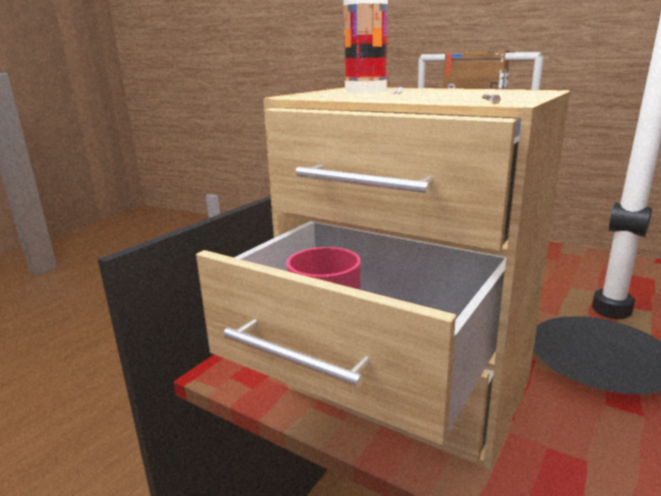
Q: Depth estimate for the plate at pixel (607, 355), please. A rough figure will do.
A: ~31 in
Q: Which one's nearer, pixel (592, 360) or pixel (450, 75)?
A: pixel (592, 360)
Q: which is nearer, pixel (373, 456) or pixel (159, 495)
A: pixel (373, 456)
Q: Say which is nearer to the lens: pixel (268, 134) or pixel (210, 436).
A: pixel (268, 134)
